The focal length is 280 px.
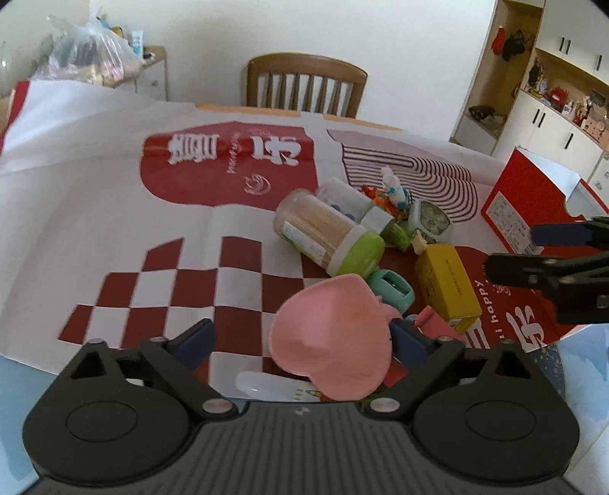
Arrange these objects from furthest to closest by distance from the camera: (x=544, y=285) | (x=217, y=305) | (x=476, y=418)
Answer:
(x=217, y=305) > (x=544, y=285) > (x=476, y=418)

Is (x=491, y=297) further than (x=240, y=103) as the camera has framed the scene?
No

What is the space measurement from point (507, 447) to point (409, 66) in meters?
1.26

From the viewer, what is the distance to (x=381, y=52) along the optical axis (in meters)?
0.88

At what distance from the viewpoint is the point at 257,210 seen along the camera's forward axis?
10.16 inches

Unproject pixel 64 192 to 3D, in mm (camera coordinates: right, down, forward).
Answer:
(-275, -71, 240)

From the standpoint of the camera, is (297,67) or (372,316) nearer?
(372,316)

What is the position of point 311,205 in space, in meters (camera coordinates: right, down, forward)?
(0.008, -0.038, 0.219)

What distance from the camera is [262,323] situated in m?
0.18

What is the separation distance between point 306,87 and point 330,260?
39.85 inches

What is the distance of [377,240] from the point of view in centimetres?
20.3

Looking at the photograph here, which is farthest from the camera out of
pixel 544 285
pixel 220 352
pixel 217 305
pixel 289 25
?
pixel 289 25

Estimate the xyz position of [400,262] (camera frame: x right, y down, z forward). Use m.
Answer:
(0.088, 0.007, 0.245)

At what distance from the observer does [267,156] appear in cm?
32.8

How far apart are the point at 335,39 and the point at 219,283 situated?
3.473ft

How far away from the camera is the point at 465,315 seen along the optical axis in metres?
0.18

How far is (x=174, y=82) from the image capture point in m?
0.88

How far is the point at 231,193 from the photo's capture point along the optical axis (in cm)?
27.0

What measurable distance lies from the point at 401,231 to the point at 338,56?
97.7 cm

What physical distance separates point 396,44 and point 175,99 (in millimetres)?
900

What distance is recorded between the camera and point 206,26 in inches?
29.21

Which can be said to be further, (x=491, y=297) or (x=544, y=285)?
(x=491, y=297)

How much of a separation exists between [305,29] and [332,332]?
1083mm
